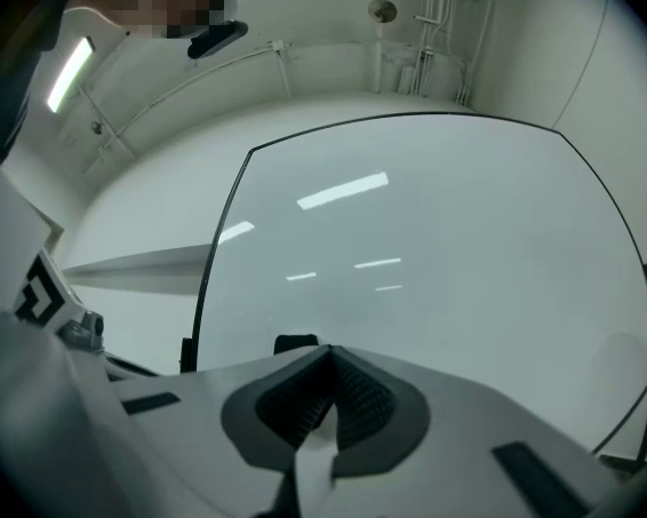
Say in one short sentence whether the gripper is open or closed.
The gripper looks closed.
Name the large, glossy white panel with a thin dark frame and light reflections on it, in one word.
Whiteboard
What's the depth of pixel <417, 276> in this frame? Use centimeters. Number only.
21.5
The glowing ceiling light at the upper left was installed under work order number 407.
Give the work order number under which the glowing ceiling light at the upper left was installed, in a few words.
Work order 407
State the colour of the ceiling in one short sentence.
The ceiling is white.
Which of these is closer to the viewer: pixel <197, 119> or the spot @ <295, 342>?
spot @ <295, 342>
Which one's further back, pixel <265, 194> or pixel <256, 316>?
pixel <265, 194>
